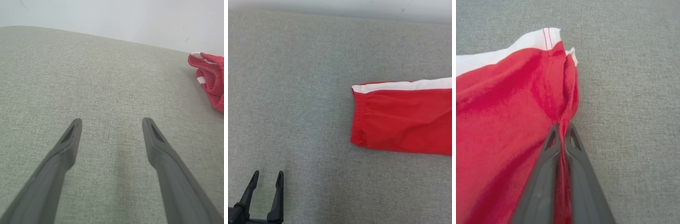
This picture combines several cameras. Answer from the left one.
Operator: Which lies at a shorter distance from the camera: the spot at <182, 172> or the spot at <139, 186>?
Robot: spot at <182, 172>
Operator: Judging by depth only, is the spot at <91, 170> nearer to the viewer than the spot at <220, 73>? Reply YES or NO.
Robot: YES
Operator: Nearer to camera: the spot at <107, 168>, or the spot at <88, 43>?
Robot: spot at <107, 168>
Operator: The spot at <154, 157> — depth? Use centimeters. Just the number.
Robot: 8.1
